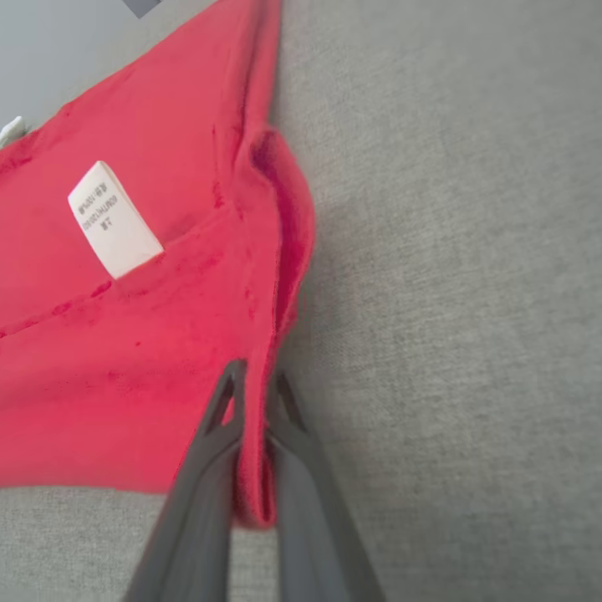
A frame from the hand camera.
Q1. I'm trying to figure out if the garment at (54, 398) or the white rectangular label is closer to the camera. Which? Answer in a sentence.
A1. The white rectangular label is nearer the lens.

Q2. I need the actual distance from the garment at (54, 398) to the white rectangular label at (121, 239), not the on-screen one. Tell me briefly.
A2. Just about 7.0 centimeters.

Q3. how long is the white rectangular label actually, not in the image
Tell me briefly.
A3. Estimated 3.2 centimeters.

